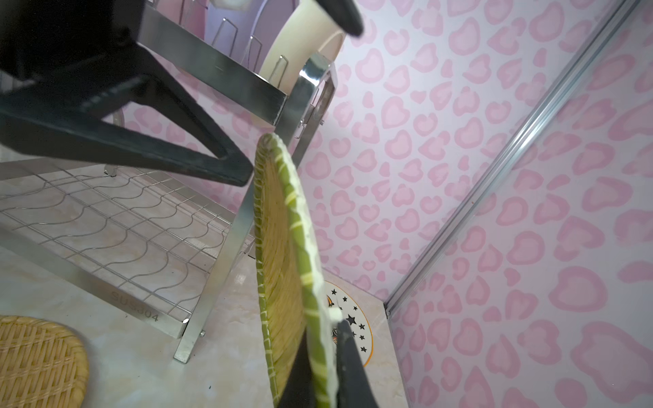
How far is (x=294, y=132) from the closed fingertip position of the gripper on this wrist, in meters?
0.173

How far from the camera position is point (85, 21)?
3.57 inches

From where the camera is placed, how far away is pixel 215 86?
21.2 centimetres

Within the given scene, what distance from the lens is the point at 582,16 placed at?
0.506 m

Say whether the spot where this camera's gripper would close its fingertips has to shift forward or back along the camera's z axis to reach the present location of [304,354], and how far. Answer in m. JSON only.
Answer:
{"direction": "back", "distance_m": 0.022}

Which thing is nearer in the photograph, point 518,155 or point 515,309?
point 515,309

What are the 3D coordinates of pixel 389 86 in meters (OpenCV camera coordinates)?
(0.164, -0.277, 0.573)

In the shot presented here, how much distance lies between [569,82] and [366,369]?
2.449ft

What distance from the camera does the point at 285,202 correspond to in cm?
7.9

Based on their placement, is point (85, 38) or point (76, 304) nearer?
point (85, 38)

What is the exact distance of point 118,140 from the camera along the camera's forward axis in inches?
3.21

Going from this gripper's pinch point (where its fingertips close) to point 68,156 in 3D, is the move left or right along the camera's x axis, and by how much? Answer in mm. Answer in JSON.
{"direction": "left", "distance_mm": 90}

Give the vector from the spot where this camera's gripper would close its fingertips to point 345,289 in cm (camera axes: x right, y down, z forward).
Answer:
(6.1, 17.7, 56.4)

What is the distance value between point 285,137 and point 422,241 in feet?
1.954

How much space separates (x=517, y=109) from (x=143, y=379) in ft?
2.865

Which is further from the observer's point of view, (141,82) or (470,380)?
(470,380)

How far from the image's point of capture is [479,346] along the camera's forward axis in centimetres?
45.6

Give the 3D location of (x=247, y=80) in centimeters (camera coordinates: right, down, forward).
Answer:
(-7.0, -10.6, 20.8)

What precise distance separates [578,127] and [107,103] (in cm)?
74.0

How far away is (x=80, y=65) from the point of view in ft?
0.287

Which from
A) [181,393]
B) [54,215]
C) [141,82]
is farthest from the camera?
[54,215]

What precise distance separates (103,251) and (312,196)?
1.484ft

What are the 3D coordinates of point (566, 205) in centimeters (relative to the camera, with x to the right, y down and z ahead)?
(45.9, 0.1, 43.0)

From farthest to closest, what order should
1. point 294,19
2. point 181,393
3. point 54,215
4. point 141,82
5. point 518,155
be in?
point 518,155 > point 54,215 > point 181,393 > point 294,19 > point 141,82

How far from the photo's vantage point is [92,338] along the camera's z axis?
0.292m

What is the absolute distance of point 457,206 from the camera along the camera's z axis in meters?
0.648

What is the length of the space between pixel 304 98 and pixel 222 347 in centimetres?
37.0
